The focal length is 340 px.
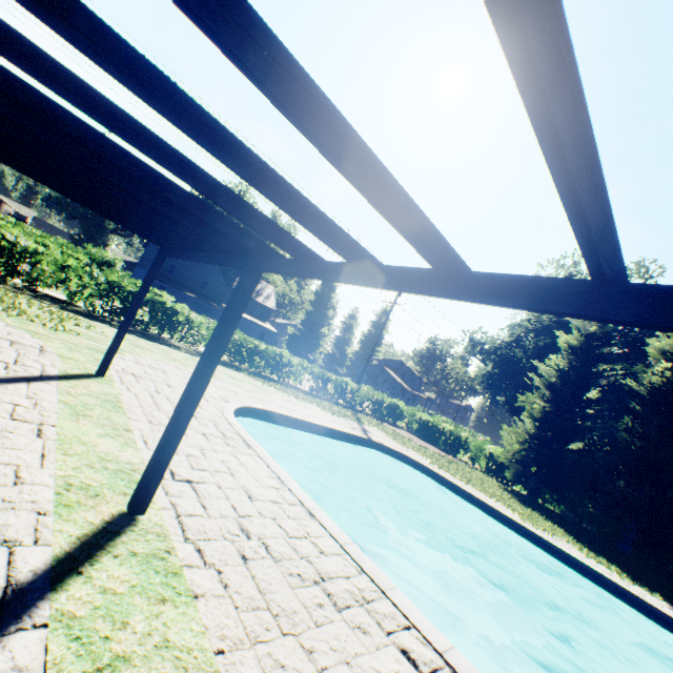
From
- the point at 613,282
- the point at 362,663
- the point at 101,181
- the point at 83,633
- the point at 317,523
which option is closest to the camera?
the point at 613,282

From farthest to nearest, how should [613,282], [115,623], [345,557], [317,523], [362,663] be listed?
[317,523] > [345,557] > [362,663] > [115,623] > [613,282]

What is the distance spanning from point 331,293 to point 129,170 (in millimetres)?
52016

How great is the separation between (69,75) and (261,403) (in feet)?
35.4

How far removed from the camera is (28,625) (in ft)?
6.90

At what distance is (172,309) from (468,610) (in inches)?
632

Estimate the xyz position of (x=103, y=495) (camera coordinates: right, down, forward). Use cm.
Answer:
(-248, 169, 358)

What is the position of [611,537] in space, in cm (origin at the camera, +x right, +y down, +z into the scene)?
(1436, 1052, 1758)

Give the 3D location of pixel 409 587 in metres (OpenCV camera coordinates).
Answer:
(2.18, 7.49, 10.05)

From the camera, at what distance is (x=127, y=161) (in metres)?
2.88

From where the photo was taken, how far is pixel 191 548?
3396mm

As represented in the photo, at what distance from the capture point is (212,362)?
3.67 metres

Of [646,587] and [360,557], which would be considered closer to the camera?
[360,557]

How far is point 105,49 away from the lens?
1.48 m

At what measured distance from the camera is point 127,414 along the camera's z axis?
5.86 m

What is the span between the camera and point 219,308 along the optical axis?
48.8m

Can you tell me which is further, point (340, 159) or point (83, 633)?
point (83, 633)

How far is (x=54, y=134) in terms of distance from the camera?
314 centimetres

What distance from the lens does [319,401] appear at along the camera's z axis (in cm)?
1989

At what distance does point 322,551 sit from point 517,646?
9.18 metres

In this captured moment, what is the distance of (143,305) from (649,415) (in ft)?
78.5

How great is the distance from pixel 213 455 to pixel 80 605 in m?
3.46
